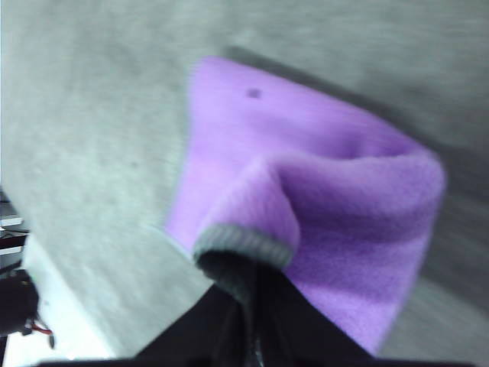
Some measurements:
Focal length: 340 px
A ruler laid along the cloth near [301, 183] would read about 13 centimetres.
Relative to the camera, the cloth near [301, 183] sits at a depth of 13 centimetres.
